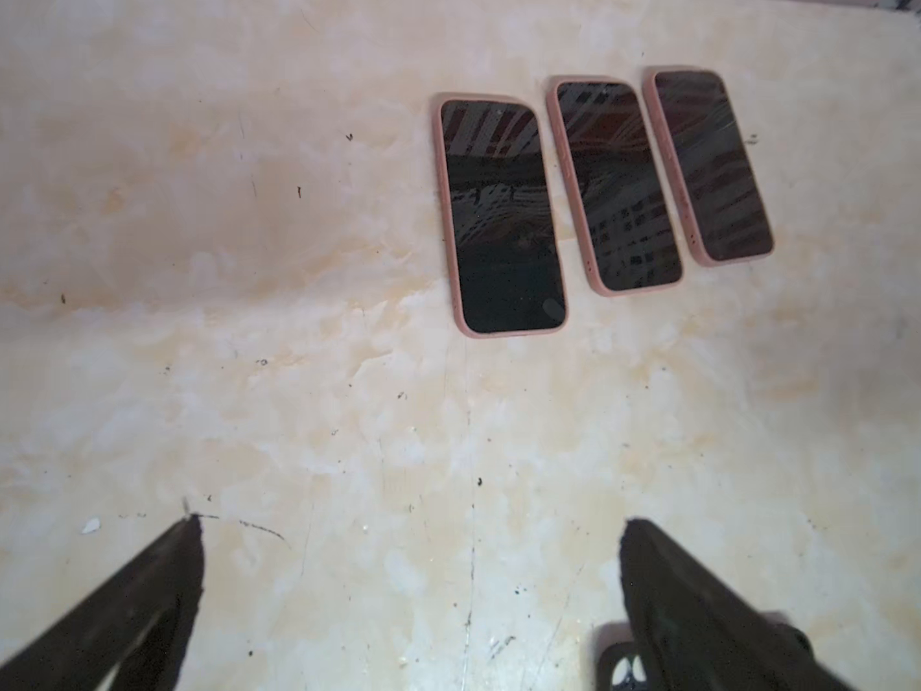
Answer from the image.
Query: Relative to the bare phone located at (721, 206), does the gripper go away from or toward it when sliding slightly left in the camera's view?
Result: away from
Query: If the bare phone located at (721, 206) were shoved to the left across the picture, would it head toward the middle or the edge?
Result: the middle
